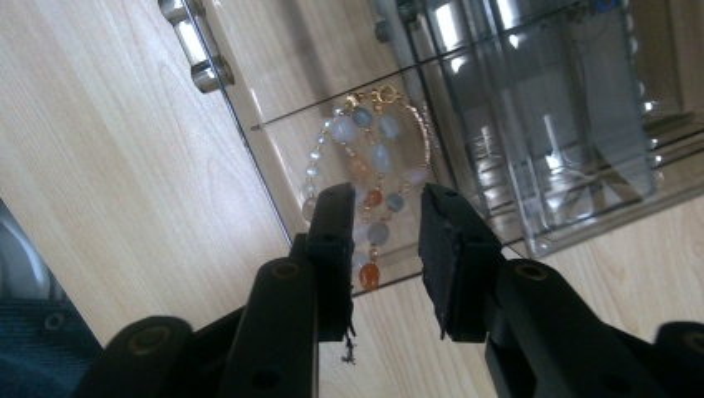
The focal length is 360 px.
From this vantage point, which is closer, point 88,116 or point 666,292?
point 88,116

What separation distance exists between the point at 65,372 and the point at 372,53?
1.076 ft

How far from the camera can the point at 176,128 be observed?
21.2cm

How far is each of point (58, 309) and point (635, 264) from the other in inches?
16.56

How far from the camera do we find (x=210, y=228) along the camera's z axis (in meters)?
0.227

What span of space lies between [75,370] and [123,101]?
0.221 m

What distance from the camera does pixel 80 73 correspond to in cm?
20.2

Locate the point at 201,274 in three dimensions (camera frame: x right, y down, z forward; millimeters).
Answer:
(-97, 49, 234)

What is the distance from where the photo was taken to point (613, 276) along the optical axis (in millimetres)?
252

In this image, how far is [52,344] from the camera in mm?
263

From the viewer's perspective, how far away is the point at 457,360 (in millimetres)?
261

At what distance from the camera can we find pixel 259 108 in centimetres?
21.0

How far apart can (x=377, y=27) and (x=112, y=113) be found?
0.161 meters

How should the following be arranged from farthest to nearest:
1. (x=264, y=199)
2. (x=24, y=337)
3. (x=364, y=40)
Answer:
(x=24, y=337) → (x=264, y=199) → (x=364, y=40)

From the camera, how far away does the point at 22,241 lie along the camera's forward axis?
0.253 meters

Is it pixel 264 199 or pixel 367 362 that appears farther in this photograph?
pixel 367 362

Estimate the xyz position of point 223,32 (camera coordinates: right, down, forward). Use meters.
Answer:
(-0.071, -0.092, 0.199)
